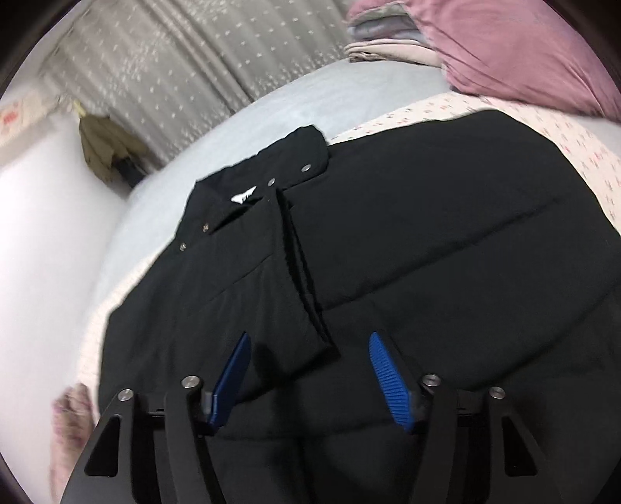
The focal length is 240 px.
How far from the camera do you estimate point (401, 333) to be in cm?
11.8

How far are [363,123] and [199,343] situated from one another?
0.357 meters

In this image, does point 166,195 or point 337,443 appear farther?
point 166,195

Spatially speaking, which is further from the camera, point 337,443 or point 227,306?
point 227,306

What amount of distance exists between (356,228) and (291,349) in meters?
0.097

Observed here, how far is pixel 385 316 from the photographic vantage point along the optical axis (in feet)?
0.417

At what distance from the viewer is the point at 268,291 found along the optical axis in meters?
0.169

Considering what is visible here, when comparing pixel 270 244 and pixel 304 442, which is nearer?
pixel 304 442

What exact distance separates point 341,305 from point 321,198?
0.348ft

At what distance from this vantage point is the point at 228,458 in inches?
4.64

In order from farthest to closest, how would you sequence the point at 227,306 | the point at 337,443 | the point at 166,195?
the point at 166,195 > the point at 227,306 > the point at 337,443

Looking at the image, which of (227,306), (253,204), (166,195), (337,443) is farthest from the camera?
(166,195)

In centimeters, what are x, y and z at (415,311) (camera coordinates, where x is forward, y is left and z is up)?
(11.9, -5.8, -2.3)

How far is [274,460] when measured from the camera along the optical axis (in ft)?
0.352

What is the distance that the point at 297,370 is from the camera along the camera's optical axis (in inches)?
5.18

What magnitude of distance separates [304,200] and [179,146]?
2.472 meters

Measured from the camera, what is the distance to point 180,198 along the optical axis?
0.505 metres

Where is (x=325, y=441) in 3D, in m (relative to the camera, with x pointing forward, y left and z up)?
(0.107, -0.008, -0.097)

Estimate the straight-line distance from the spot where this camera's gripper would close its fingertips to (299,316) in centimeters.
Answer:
2.0

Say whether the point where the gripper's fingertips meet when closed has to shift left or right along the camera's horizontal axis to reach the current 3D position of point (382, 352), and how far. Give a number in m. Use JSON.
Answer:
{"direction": "right", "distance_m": 0.030}

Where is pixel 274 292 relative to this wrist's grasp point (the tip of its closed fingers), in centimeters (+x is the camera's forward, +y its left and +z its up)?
(3.6, 2.7, 2.0)

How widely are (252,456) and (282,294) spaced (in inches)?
4.59

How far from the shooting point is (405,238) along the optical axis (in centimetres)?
14.6

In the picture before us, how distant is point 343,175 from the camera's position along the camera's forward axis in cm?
21.0

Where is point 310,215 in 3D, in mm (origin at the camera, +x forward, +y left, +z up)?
(202, 0, 46)

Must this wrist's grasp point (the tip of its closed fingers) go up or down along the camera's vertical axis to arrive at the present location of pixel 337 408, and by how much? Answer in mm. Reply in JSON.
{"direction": "down", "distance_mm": 40}

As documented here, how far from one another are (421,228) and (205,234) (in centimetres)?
24.2
